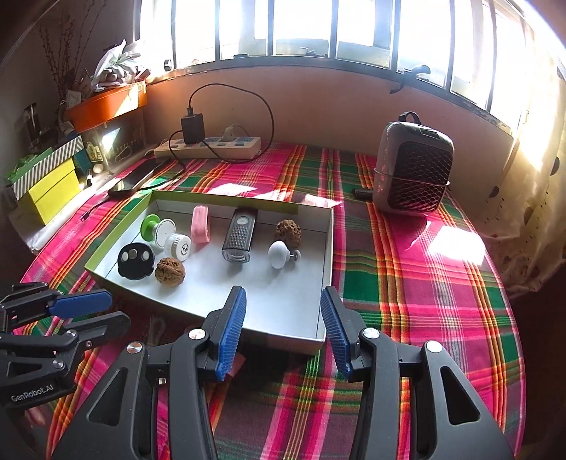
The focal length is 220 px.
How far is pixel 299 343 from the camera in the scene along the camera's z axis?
0.443ft

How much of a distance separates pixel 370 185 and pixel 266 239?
0.227 meters

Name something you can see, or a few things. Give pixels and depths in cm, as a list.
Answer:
- small heater [412,167]: 23.0 cm
- shallow green-edged box [328,269]: 18.7 cm
- walnut [169,270]: 18.0 cm
- black bike light [241,233]: 21.6 cm
- white knob [281,252]: 20.1 cm
- power strip [240,148]: 40.3 cm

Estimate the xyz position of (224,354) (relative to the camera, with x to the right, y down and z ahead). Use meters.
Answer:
(-0.022, 0.045, 0.073)

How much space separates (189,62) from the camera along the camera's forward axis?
16.30 inches

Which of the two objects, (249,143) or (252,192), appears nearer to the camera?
(252,192)

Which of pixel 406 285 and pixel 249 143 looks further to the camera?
pixel 249 143

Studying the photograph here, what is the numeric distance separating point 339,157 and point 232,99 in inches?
11.65

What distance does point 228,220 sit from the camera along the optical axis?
10.42 inches

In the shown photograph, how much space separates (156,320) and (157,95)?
62.0 centimetres

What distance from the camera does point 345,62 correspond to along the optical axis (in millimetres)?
339

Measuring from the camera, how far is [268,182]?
34.4 centimetres

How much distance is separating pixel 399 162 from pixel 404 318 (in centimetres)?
18.2

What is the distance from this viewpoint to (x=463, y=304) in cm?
17.5

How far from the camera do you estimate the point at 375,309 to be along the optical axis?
181mm

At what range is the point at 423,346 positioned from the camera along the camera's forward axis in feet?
0.210

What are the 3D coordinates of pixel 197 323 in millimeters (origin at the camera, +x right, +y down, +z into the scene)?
(-64, 65, 147)
